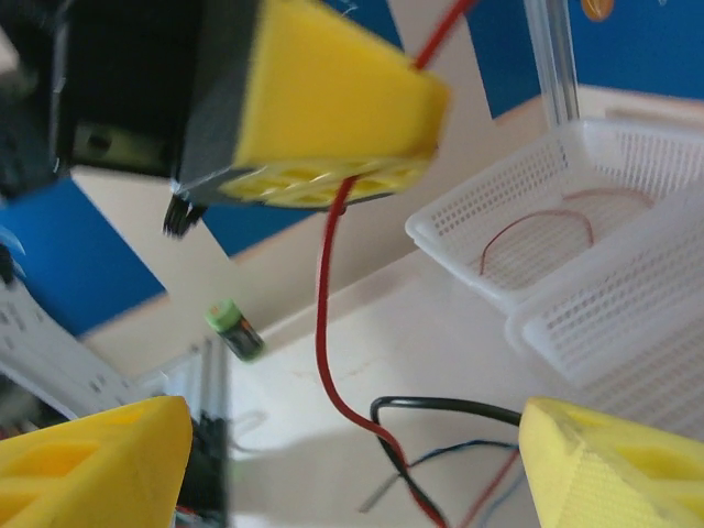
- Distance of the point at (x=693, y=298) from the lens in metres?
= 0.458
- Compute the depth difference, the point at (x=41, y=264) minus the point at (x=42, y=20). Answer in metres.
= 0.512
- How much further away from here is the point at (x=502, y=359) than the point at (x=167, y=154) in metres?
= 0.384
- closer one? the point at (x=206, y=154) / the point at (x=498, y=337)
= point at (x=206, y=154)
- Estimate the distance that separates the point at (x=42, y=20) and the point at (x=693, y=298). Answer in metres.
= 0.584
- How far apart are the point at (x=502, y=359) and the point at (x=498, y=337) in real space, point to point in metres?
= 0.035
